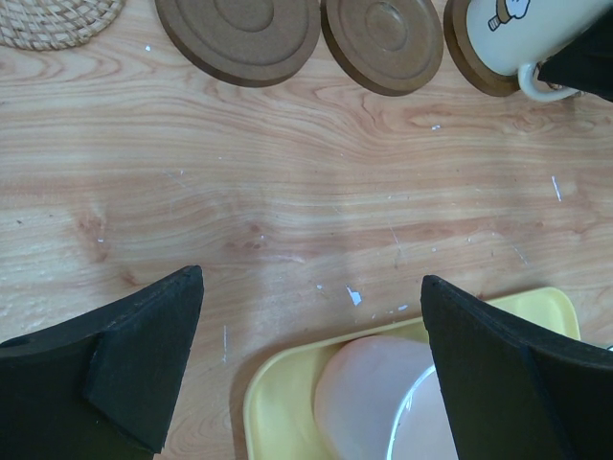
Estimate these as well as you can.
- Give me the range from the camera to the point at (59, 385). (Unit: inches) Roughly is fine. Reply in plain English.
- From the lens, the point at (59, 385) is about 3 inches away.
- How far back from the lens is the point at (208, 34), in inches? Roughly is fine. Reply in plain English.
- The camera's distance to the point at (208, 34) comes out to 9 inches.
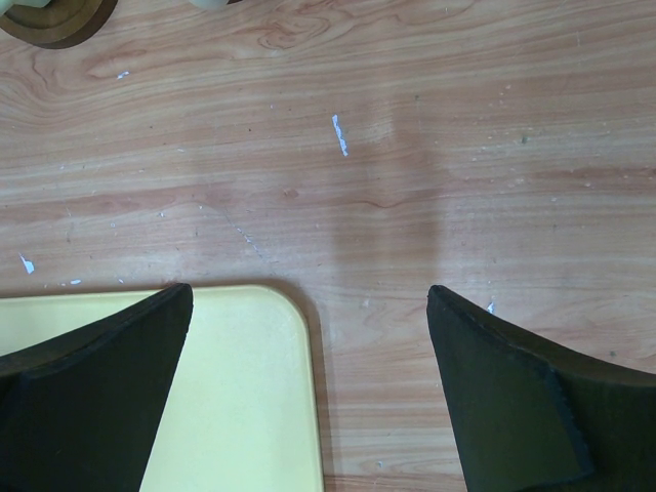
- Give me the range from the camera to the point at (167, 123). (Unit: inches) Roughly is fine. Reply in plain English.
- From the lens, the point at (167, 123) is about 11 inches away.
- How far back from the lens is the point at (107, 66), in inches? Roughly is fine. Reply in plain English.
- The camera's distance to the point at (107, 66) comes out to 11 inches.
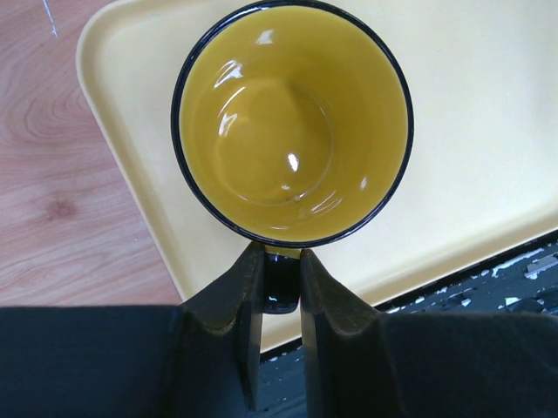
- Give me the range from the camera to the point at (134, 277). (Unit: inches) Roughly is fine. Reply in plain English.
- From the lens, the point at (134, 277) is about 8 inches away.
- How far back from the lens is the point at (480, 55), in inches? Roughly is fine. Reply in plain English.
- The camera's distance to the point at (480, 55) comes out to 9 inches.
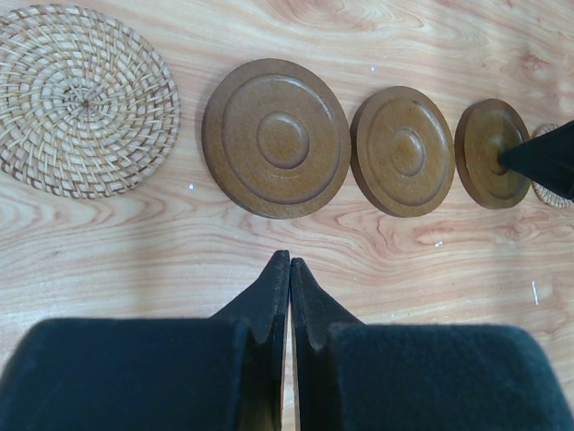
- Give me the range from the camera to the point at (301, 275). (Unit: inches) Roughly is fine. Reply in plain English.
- From the lens, the point at (301, 275) is about 5 inches away.
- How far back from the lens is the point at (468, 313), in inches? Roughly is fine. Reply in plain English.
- The camera's distance to the point at (468, 313) comes out to 13 inches.
